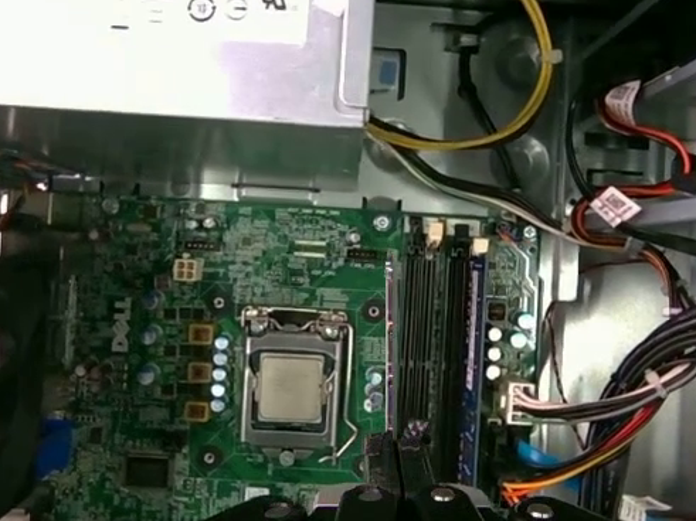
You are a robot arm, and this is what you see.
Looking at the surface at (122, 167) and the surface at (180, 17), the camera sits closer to the surface at (180, 17).
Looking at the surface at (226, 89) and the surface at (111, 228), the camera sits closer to the surface at (226, 89).
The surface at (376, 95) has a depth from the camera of 28.6 centimeters.
